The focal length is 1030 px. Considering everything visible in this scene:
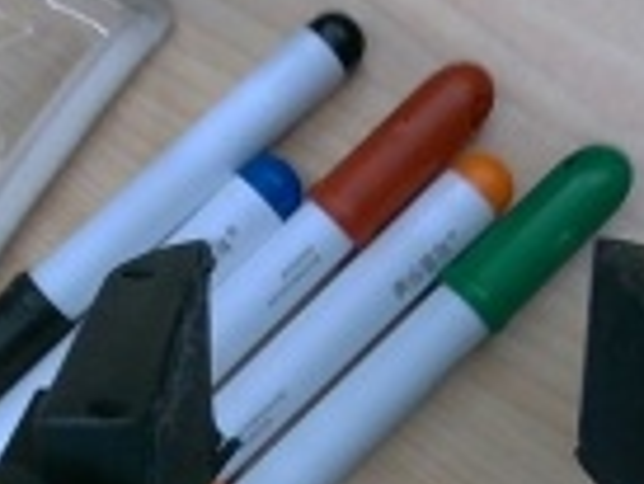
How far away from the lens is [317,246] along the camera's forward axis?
215 millimetres

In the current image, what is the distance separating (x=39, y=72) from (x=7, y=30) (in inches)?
0.54

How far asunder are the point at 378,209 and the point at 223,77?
0.169 feet

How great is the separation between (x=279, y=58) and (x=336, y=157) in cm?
2.6

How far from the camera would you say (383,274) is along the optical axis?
0.213 m

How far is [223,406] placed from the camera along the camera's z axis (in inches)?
8.30

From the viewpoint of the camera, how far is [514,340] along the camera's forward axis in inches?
8.81

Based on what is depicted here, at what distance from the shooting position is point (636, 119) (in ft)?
0.760

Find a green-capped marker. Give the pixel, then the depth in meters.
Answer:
(425,331), 0.210 meters

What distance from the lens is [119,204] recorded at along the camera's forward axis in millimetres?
219

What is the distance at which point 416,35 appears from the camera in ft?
0.781

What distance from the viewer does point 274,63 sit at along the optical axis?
224mm

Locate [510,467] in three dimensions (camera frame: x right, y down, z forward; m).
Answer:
(0.040, 0.048, 0.219)

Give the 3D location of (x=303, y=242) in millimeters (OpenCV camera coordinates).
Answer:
(-4, 0, 215)
